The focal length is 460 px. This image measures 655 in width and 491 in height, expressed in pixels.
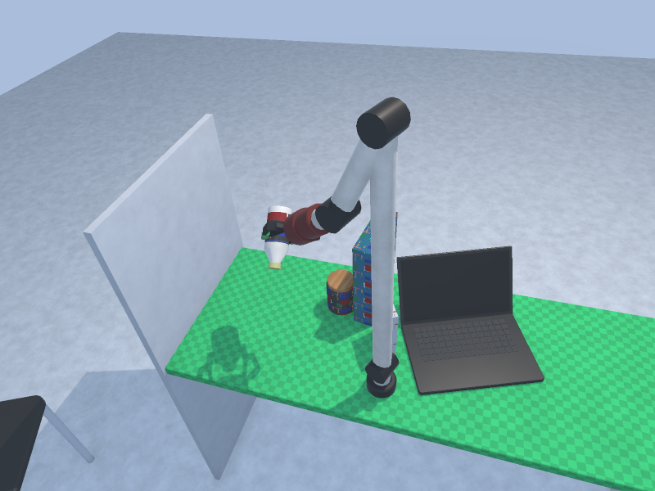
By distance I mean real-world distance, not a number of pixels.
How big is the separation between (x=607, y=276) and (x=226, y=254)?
205.5cm

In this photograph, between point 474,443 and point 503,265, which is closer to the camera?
point 474,443

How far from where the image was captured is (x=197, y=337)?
1.348 metres

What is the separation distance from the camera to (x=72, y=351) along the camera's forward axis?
7.421 feet

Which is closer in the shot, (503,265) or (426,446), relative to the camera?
(503,265)

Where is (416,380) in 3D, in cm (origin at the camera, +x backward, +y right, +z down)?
(-119.4, 23.1, 35.2)

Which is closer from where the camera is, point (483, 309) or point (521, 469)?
point (483, 309)

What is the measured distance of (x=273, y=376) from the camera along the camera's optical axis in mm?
1237

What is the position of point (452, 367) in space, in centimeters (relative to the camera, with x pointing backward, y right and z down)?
(-121.6, 33.0, 32.4)

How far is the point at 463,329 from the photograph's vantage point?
51.38 inches

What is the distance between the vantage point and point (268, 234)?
3.455 feet

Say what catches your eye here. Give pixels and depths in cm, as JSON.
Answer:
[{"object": "jar", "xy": [340, 292], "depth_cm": 131.4}, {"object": "laptop", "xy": [463, 322], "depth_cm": 132.6}, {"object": "bottle", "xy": [277, 242], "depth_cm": 109.1}]

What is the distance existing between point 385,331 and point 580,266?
6.409ft

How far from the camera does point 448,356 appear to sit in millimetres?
1242

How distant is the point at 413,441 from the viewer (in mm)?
1846

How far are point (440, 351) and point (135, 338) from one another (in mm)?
1657

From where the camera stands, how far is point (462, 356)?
1239 millimetres

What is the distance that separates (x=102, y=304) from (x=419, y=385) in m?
1.948
